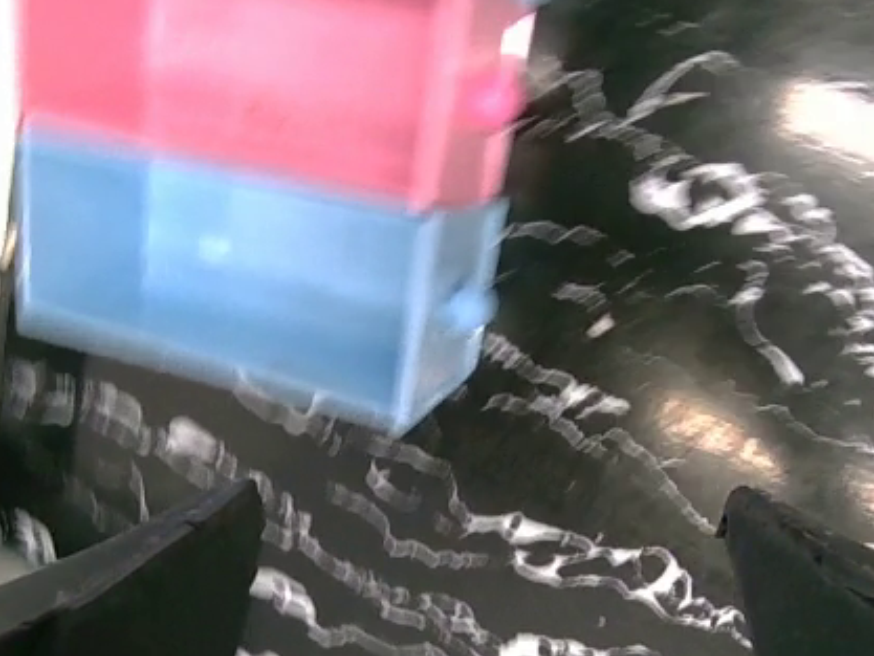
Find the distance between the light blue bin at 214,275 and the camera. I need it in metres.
0.366 meters

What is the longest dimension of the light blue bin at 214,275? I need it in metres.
0.181 meters

